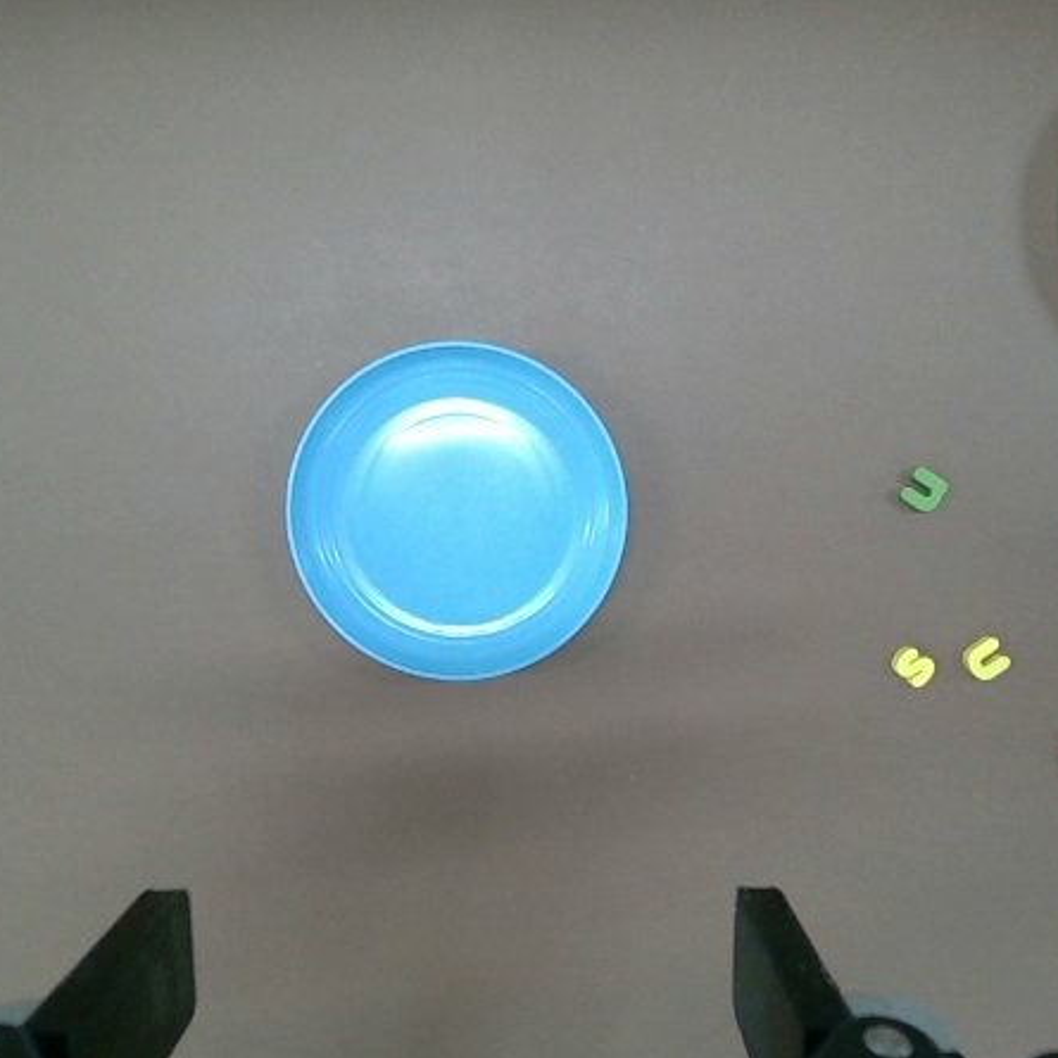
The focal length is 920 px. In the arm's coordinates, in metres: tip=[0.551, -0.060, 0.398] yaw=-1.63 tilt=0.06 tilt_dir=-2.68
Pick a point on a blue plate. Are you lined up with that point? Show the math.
Blue plate: pixel (455, 479)
Spot straight below the gripper: (486, 570)
Gap right in the image ≈ -0.017 m
Gap up in the image ≈ 0.055 m
Image right, in the arm's axes = (cos(yaw), sin(yaw)) = (cos(-1.63), sin(-1.63)) = (-0.059, -0.998)
Image up, in the arm's axes = (-sin(yaw), cos(yaw)) = (0.998, -0.059)
Move = gap right × image right + gap up × image up = -0.017 × (-0.059, -0.998) + 0.055 × (0.998, -0.059) = (0.056, 0.014) m
New position = tip + move = (0.551, -0.060) + (0.056, 0.014) = (0.607, -0.046) m
Length of the move = √(0.056² + 0.014²) = 0.058 m
Lined up (within 0.02 m)? 0.058 ≥ 0.02, so no
